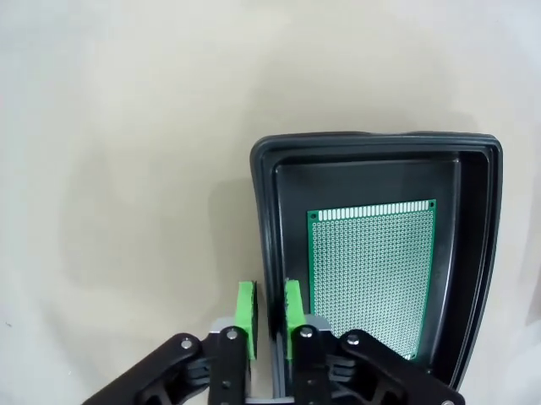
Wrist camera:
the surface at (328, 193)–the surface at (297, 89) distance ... 5.7 centimeters
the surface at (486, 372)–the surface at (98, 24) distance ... 41.6 centimeters
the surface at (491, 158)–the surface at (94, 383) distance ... 30.8 centimeters
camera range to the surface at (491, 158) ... 13.9 centimeters
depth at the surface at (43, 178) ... 14.5 centimeters
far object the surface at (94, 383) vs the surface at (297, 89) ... the surface at (94, 383)
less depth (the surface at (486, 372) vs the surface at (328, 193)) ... the surface at (328, 193)
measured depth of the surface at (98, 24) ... 13.1 centimeters
